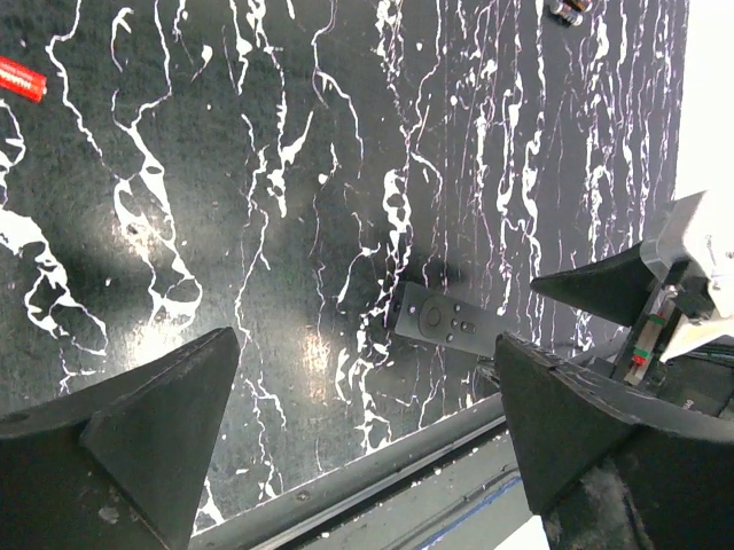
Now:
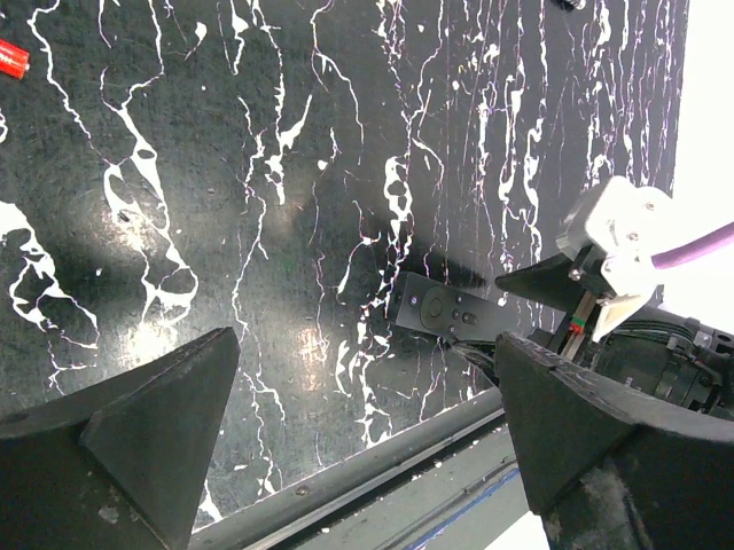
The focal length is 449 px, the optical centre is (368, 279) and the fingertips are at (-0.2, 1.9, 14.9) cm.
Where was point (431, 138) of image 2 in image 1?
[430, 152]
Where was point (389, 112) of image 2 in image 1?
[388, 127]
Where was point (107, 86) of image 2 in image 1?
[118, 107]
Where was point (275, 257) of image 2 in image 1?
[277, 267]
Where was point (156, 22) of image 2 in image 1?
[165, 46]
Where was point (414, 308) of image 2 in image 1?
[413, 317]
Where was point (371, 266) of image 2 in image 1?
[370, 276]
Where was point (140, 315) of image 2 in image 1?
[146, 323]
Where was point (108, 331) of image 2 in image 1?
[116, 338]
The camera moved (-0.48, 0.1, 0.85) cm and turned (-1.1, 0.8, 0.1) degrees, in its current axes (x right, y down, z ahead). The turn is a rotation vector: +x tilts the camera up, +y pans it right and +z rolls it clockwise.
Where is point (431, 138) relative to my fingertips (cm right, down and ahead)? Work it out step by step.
In image 1: (430, 152)
Lens distortion: small
Corrected for the turn = (430, 152) rotated by (1.1, -0.8, -0.1) degrees = (424, 143)
Disparity in x = 424 - 431 = -7 px, too small to triangulate
Estimated depth ≈ 32.1 cm
Right of the camera = (x - centre x) · depth / focal length = (431 - 368) · 32.1 / 449 = 4.5 cm
Down from the camera = (y - centre y) · depth / focal length = (138 - 279) · 32.1 / 449 = -10.1 cm
Offset = (right, down, depth) - fingertips = (4.5, -10.1, 32.1) - (-0.2, 1.9, 14.9) = (4.7, -12.0, 17.2) cm
Between the fingers? no
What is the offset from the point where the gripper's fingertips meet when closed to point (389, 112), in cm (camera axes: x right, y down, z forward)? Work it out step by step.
In image 1: (388, 127)
Lens distortion: small
Corrected for the turn = (388, 127) rotated by (1.1, -0.8, -0.1) degrees = (382, 117)
Disparity in x = 382 - 389 = -7 px, too small to triangulate
Estimated depth ≈ 29.3 cm
Right of the camera = (x - centre x) · depth / focal length = (389 - 368) · 29.3 / 449 = 1.4 cm
Down from the camera = (y - centre y) · depth / focal length = (112 - 279) · 29.3 / 449 = -10.9 cm
Offset = (right, down, depth) - fingertips = (1.4, -10.9, 29.3) - (-0.2, 1.9, 14.9) = (1.6, -12.8, 14.4) cm
Between the fingers? no
